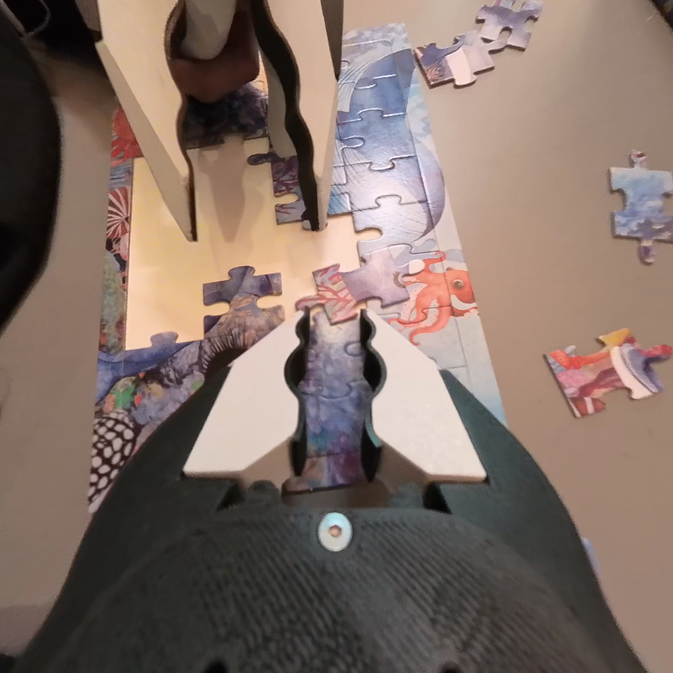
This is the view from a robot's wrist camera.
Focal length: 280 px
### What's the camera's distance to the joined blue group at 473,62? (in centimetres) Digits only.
19.7

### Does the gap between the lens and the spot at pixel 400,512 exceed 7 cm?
No

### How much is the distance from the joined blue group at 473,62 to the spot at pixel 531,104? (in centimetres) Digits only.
5.1

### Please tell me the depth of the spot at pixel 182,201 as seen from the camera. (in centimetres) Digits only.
11.6

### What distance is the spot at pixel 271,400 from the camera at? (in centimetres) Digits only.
8.1

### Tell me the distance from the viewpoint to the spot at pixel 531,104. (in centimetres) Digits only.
18.7

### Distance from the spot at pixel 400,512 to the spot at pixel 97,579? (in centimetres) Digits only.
5.3

